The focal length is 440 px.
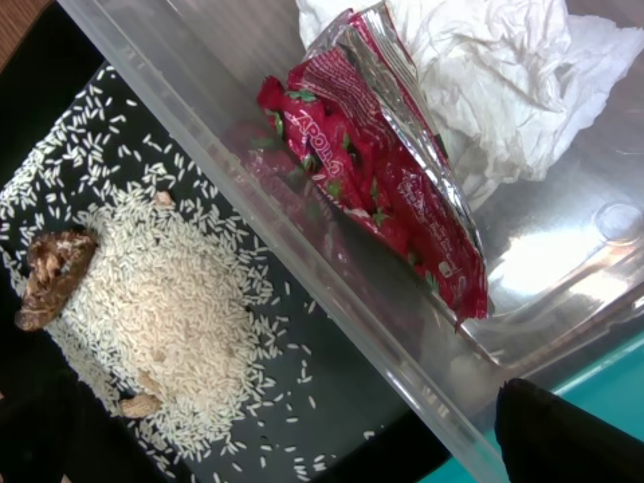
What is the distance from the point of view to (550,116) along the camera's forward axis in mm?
173

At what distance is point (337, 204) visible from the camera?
18.2 cm

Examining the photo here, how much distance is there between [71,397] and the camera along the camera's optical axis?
9.1 centimetres

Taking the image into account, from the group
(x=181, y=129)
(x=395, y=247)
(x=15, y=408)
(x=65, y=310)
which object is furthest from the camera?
(x=65, y=310)

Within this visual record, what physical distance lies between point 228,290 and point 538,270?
15.0 centimetres

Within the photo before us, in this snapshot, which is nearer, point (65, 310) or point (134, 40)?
point (134, 40)

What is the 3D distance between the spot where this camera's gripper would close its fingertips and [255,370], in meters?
0.145

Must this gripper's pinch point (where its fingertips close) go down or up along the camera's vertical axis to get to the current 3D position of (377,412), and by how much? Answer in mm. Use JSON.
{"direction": "down", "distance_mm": 53}

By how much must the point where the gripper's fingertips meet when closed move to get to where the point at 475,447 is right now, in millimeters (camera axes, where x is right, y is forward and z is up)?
(48, 23, -20)

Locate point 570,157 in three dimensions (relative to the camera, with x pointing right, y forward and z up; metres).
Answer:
(0.107, 0.195, 0.036)

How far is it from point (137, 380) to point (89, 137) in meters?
0.143

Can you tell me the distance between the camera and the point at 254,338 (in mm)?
231

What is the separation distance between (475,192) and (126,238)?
18.3 cm

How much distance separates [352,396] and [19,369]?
18.7 cm

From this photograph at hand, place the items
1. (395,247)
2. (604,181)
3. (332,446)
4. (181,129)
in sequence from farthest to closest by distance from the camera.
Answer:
(332,446) → (604,181) → (395,247) → (181,129)

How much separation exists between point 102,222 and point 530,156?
0.717ft

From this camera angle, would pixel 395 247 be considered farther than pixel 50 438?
Yes

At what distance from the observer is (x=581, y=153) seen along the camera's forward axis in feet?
0.638

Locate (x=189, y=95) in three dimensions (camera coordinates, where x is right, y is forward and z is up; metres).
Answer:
(-0.044, 0.142, 0.048)

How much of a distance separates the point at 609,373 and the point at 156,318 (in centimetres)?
22.2

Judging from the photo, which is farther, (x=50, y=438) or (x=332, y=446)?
(x=332, y=446)

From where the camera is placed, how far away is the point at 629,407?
0.201 meters

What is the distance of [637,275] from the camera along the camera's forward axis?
0.194 meters

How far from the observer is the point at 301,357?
228mm

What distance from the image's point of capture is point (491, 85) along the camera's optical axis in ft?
0.554

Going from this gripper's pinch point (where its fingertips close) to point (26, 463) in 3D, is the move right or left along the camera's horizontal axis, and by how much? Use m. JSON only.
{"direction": "left", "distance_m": 0.046}

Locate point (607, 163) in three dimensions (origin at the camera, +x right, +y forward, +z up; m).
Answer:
(0.121, 0.193, 0.033)
